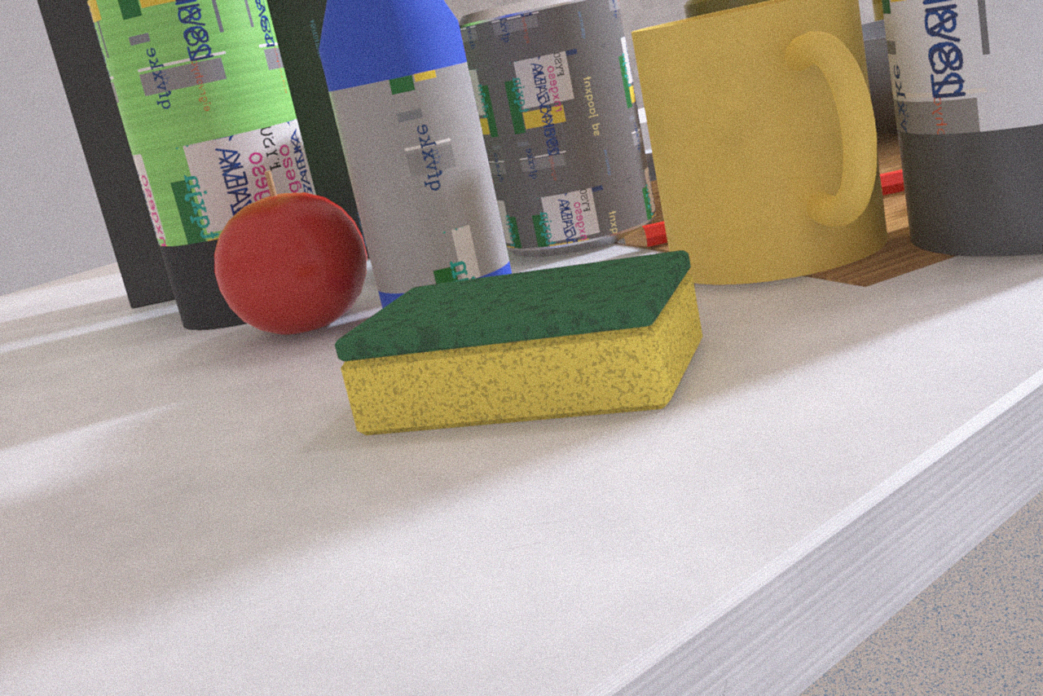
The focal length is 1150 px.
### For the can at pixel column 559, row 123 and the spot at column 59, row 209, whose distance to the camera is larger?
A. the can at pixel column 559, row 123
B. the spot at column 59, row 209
B

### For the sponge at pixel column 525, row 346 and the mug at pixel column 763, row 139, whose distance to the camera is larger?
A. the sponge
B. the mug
B

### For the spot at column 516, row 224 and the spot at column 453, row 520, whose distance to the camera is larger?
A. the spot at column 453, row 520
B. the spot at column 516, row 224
B

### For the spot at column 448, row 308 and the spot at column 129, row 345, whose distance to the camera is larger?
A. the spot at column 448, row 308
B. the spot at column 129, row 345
B

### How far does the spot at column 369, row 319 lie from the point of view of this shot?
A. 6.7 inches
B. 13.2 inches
B

